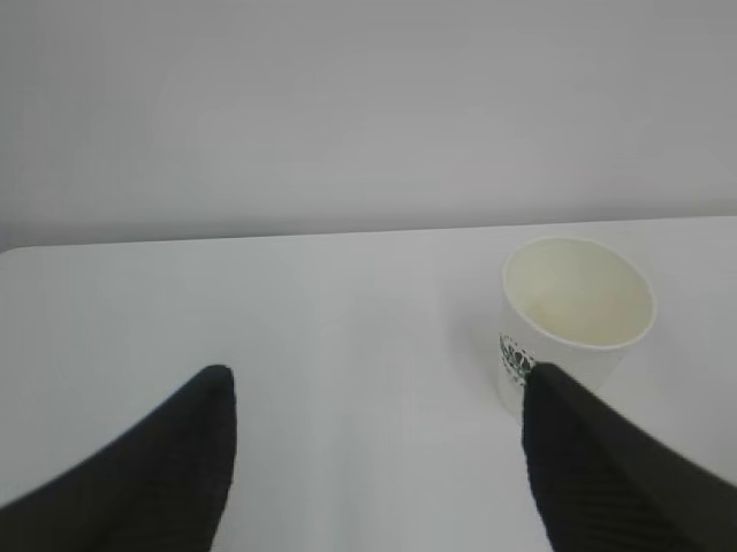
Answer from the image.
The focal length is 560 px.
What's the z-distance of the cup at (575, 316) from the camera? approximately 15.3 inches
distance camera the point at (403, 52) approximately 16.8 inches
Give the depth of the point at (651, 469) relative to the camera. approximately 3.1 inches
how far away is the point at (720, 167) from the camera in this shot approximately 20.8 inches
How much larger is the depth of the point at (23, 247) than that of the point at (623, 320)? approximately 7.2 inches
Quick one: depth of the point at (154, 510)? approximately 3.1 inches
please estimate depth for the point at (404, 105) approximately 18.2 inches
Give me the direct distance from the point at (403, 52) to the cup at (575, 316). approximately 9.0 inches
